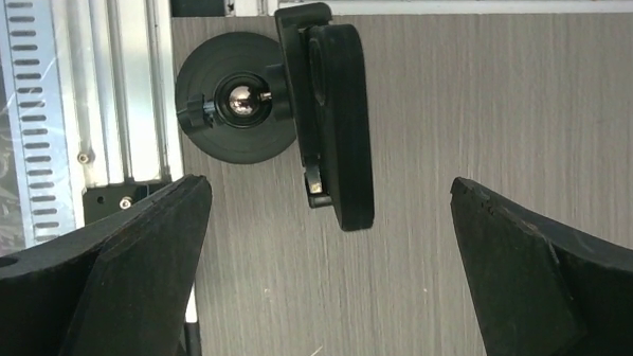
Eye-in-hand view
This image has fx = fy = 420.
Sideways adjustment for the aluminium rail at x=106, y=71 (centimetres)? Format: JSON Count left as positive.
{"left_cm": 18.6}

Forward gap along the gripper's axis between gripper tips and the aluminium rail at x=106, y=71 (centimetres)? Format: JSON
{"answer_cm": 17.6}

